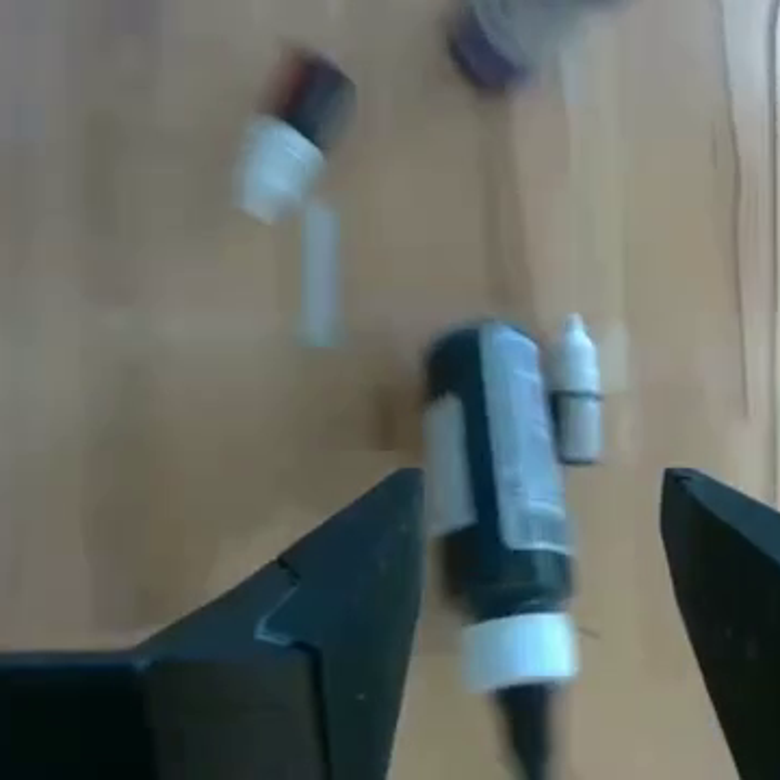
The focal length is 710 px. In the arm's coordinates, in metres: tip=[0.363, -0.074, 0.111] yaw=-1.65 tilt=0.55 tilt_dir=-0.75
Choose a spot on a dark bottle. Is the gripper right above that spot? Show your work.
Dark bottle: at (501, 503)
Going straight down, the gripper lands at: (389, 468)
Offset right in the image ≈ 0.016 m
Offset up in the image ≈ -0.006 m
Image right, in the arm's axes = (cos(yaw), sin(yaw)) = (cos(-1.65), sin(-1.65)) = (-0.079, -0.997)
Image up, in the arm's axes = (-sin(yaw), cos(yaw)) = (0.997, -0.079)
Move = offset right × image right + offset up × image up = 0.016 × (-0.079, -0.997) + (-0.006) × (0.997, -0.079) = (-0.007, -0.015) m
Target = tip + move = (0.363, -0.074) + (-0.007, -0.015) = (0.356, -0.089) m
Distance to move = √((-0.007)² + (-0.015)²) = 0.017 m
Lined up (within 0.02 m)? 0.017 < 0.02, so yes
